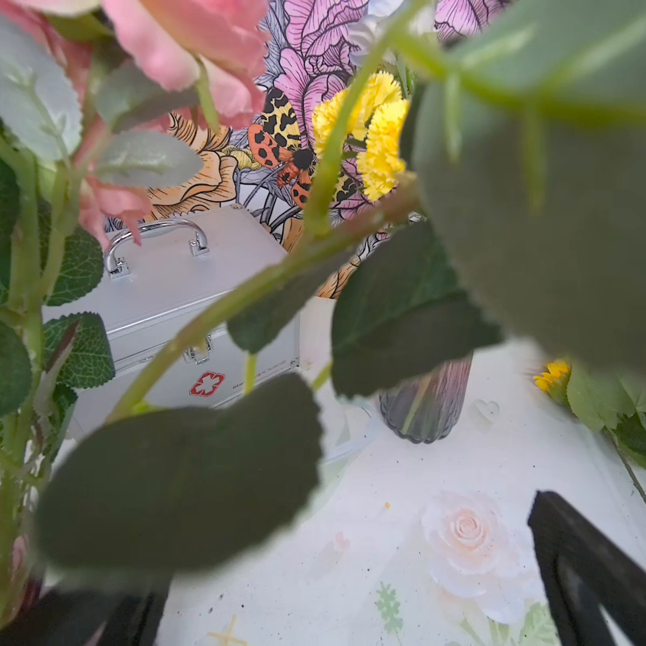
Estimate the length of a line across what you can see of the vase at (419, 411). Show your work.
Real size ~ 10.4 cm
Edge pixels: (387, 426), (465, 391)
Size in the image = sqrt((465 - 387)**2 + (426 - 391)**2) = 85 px
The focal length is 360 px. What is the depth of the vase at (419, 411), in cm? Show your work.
Distance from the camera = focal length * real size / size in the image = 360 * 10.4 / 85 = 44.0 cm
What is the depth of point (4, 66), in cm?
8.0
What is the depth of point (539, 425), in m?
0.492
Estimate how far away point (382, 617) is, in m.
0.324
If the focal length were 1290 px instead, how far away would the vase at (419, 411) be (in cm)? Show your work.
Distance from the camera = focal length * real size / size in the image = 1290 * 10.4 / 85 = 157.8 cm
